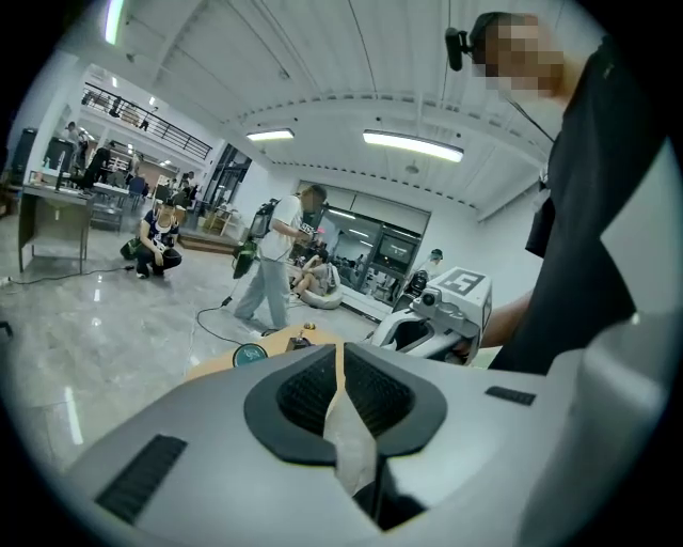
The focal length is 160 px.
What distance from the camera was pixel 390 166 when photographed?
2.645 meters

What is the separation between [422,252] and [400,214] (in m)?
0.977

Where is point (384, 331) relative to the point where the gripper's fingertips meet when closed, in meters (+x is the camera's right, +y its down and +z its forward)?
(0.044, 0.019, 0.067)

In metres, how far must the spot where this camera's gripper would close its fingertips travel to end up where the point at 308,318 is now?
2.301

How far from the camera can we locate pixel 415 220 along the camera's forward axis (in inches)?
126.04

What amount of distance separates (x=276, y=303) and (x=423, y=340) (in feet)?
5.243

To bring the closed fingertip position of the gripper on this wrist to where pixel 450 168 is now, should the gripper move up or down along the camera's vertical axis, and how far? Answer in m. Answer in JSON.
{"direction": "up", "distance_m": 1.609}

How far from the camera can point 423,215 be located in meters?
3.134

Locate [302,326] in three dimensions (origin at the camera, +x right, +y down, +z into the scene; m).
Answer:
(-0.273, 0.409, 1.106)

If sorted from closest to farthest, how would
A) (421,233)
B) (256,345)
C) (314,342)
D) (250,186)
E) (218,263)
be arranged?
(256,345) < (314,342) < (218,263) < (421,233) < (250,186)

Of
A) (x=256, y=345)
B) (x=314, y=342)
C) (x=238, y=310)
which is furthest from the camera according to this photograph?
(x=238, y=310)

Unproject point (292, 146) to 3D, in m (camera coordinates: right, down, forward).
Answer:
(-1.067, -2.762, 3.025)

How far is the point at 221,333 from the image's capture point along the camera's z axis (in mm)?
1208

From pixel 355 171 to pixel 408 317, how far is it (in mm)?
3908

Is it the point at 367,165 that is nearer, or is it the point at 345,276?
the point at 367,165

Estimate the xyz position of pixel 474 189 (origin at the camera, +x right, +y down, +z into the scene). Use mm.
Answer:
(2260, -1353, 2086)

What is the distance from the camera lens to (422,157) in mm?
2035

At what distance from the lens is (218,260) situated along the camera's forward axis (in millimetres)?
2902

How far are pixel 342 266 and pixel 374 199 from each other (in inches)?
69.36

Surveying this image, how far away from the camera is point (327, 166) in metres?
3.531

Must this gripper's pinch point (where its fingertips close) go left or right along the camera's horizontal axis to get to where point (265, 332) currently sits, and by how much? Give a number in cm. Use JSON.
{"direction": "left", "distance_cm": 79.8}

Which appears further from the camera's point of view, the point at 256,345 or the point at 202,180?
the point at 202,180

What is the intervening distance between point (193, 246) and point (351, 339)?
3750 millimetres

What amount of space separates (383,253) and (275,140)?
11.636 ft

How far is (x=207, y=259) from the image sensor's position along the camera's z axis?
2.673 meters

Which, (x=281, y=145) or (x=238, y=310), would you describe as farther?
(x=281, y=145)

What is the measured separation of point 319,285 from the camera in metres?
2.814
